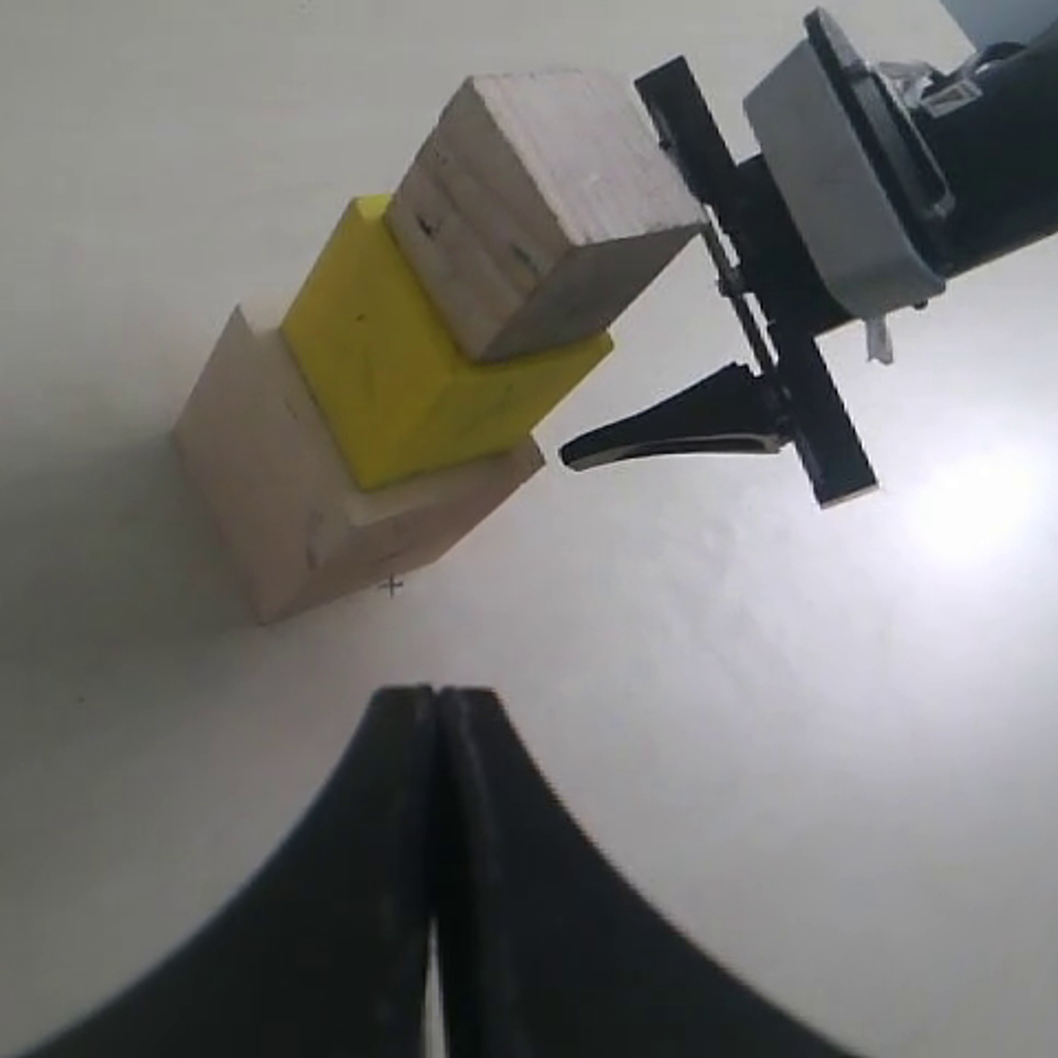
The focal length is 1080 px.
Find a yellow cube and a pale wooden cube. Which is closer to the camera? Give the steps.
Yellow cube: pixel (411, 408), depth ≈ 28.7 cm
Pale wooden cube: pixel (538, 210), depth ≈ 24.5 cm
Depths: 24.5 < 28.7
Closer to the camera: pale wooden cube
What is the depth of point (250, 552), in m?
0.361
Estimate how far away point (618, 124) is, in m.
0.269
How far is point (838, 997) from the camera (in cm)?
40.7
